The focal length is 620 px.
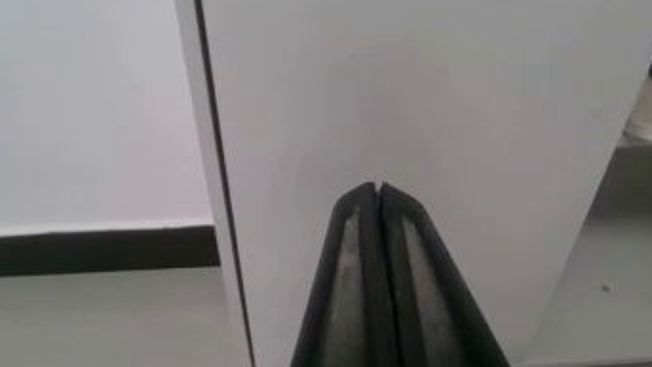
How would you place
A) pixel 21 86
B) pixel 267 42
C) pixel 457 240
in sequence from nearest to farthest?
pixel 267 42 < pixel 457 240 < pixel 21 86

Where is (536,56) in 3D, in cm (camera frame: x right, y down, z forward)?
(10.3, -6.2, 30.8)

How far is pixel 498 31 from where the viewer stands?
299 mm

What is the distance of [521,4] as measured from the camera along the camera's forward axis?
11.43 inches

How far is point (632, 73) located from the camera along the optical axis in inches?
12.56

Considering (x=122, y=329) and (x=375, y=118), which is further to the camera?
(x=122, y=329)

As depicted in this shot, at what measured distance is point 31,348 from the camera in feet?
2.133

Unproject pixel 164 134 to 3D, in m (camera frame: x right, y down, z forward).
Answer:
(-0.163, -0.048, 0.619)

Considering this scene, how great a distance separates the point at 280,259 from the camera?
38.9cm

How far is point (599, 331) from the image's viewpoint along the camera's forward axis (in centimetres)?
52.1

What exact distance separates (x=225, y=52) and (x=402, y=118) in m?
0.097

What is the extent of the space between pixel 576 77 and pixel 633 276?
1.041ft

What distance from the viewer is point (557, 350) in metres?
0.507

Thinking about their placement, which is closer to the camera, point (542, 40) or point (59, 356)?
point (542, 40)

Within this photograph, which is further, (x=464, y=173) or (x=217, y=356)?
(x=217, y=356)

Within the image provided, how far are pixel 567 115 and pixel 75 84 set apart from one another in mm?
442

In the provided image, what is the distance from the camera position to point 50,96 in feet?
1.911

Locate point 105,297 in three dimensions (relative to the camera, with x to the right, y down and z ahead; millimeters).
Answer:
(-256, 132, 697)

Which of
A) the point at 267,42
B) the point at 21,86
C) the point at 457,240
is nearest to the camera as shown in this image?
the point at 267,42

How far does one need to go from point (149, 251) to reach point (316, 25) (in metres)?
0.485

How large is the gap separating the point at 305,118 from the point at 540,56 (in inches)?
4.78

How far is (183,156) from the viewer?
0.636 meters

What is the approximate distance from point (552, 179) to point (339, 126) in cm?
13.5
